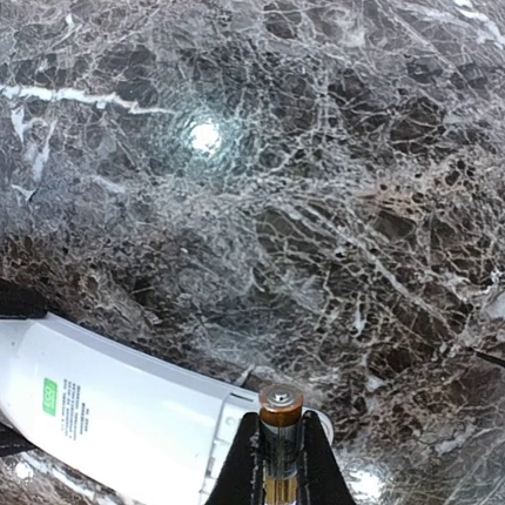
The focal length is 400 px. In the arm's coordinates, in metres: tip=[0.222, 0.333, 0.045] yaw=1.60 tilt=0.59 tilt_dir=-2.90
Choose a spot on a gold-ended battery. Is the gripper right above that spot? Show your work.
Gold-ended battery: pixel (281, 411)
Going straight down, the gripper lands at: (279, 428)
Offset right in the picture ≈ 0.002 m
Offset up in the picture ≈ 0.008 m
Picture right, in the arm's axes = (cos(yaw), sin(yaw)) = (cos(1.60), sin(1.60)) = (-0.029, 1.000)
Picture up, in the arm's axes = (-sin(yaw), cos(yaw)) = (-1.000, -0.029)
Move = offset right × picture right + offset up × picture up = 0.002 × (-0.029, 1.000) + 0.008 × (-1.000, -0.029) = (-0.008, 0.002) m
Goal = tip + move = (0.222, 0.333) + (-0.008, 0.002) = (0.214, 0.335) m
Distance to move = √((-0.008)² + 0.002²) = 0.008 m
Lined up (within 0.02 m)? 0.008 < 0.02, so yes
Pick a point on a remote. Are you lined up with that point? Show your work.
Remote: pixel (113, 411)
Going straight down, the gripper lands at: (279, 428)
Offset right in the picture ≈ -0.060 m
Offset up in the picture ≈ -0.008 m (as if seen from straight overhead; perspective puts the point's pixel above the landing spot)
Picture right, in the arm's axes = (cos(yaw), sin(yaw)) = (cos(1.60), sin(1.60)) = (-0.029, 1.000)
Picture up, in the arm's axes = (-sin(yaw), cos(yaw)) = (-1.000, -0.029)
Move = offset right × picture right + offset up × picture up = -0.060 × (-0.029, 1.000) + (-0.008) × (-1.000, -0.029) = (0.010, -0.060) m
Goal = tip + move = (0.222, 0.333) + (0.010, -0.060) = (0.232, 0.273) m
Distance to move = √(0.010² + (-0.060)²) = 0.061 m
Lined up (within 0.02 m)? 0.061 ≥ 0.02, so no
